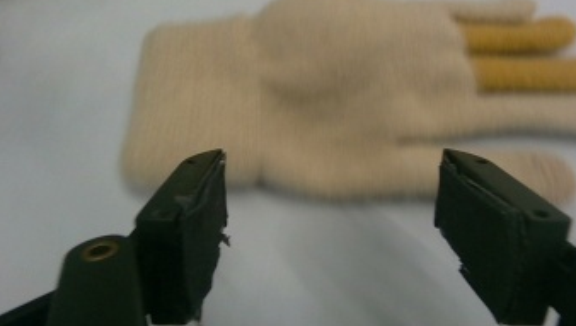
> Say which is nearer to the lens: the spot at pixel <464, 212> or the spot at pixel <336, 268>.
I'd say the spot at pixel <464, 212>.
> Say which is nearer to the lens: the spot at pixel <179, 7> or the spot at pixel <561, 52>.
I'd say the spot at pixel <561, 52>.
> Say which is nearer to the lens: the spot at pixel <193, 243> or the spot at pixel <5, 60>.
I'd say the spot at pixel <193, 243>.
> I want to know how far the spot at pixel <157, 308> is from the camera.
It's 70 mm away.
